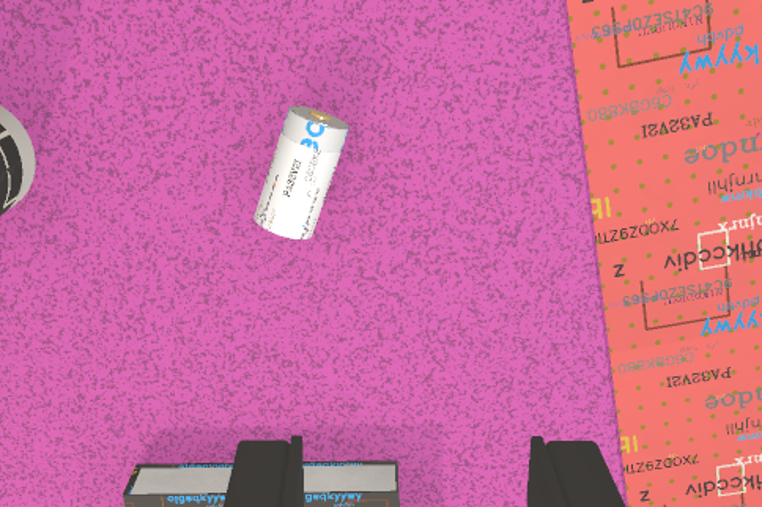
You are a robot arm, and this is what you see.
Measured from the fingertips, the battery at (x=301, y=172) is 21 cm away.
